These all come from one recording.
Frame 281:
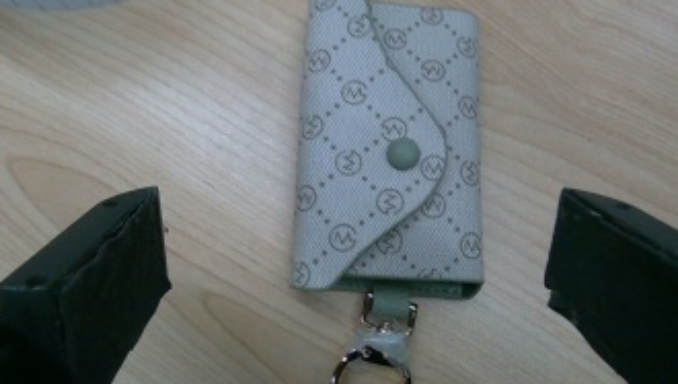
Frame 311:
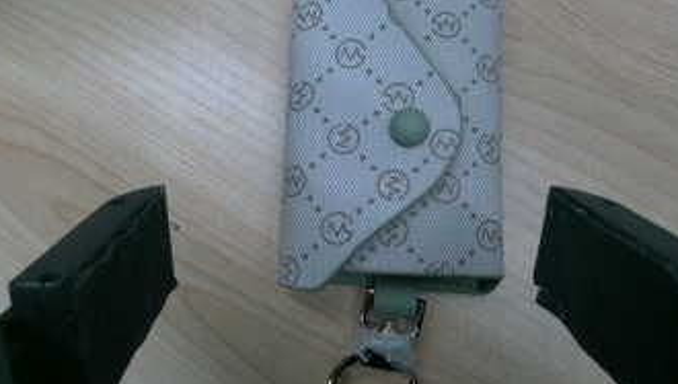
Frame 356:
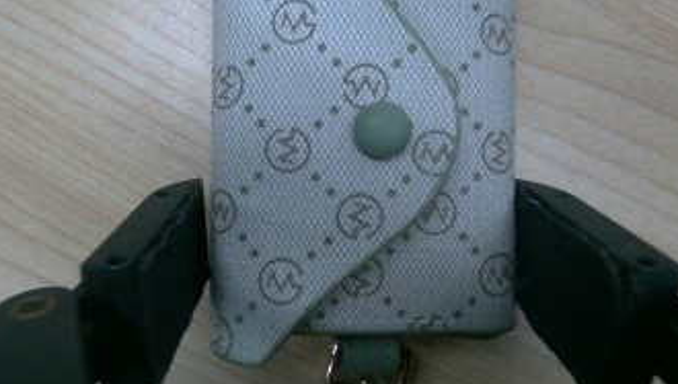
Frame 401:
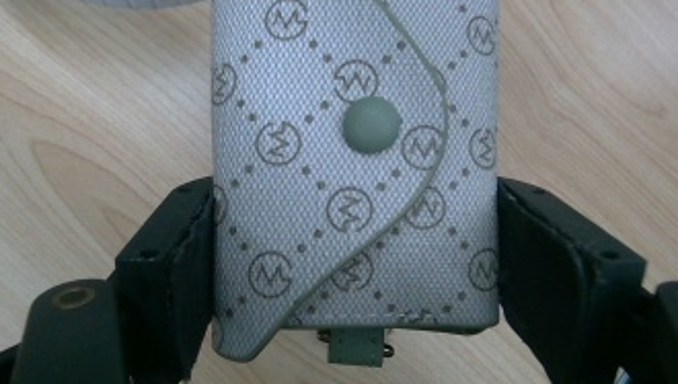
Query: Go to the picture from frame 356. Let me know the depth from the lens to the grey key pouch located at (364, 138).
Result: Approximately 8.0 centimetres
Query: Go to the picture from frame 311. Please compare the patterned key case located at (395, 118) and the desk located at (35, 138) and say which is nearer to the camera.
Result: The patterned key case
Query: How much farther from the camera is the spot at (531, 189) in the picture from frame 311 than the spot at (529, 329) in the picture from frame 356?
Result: 3.7 centimetres
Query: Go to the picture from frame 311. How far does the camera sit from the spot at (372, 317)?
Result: Approximately 13.2 centimetres
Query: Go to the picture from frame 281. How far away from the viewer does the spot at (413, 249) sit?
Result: Approximately 14.5 centimetres
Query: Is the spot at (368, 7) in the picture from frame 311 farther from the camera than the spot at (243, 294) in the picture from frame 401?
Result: Yep
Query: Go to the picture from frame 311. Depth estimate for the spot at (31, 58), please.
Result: Approximately 14.4 centimetres
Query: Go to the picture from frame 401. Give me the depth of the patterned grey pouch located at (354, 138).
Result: Approximately 8.3 centimetres
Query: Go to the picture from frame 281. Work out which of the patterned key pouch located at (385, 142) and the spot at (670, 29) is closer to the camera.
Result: The patterned key pouch located at (385, 142)
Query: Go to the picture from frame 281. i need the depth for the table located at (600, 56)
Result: Approximately 18.8 centimetres
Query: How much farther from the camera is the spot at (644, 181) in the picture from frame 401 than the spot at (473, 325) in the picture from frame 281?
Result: 7.4 centimetres
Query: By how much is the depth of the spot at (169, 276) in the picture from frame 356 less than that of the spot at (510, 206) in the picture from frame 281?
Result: 10.2 centimetres
